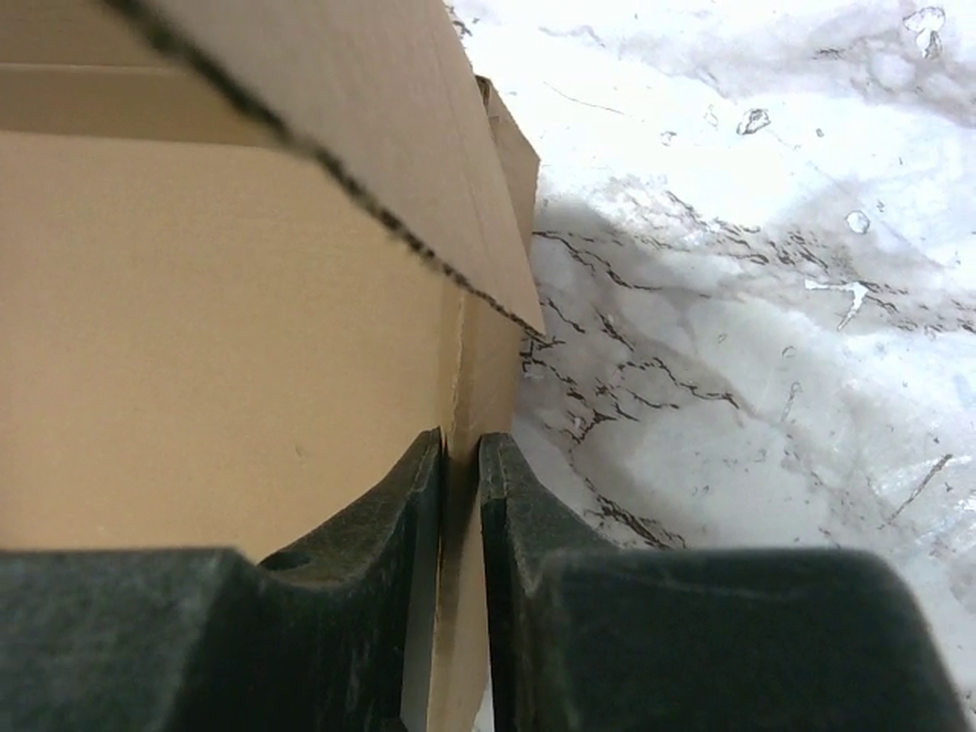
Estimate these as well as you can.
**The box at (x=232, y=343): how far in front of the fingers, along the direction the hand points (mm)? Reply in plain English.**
Looks like 55 mm.

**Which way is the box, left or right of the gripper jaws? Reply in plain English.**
I'd say left.

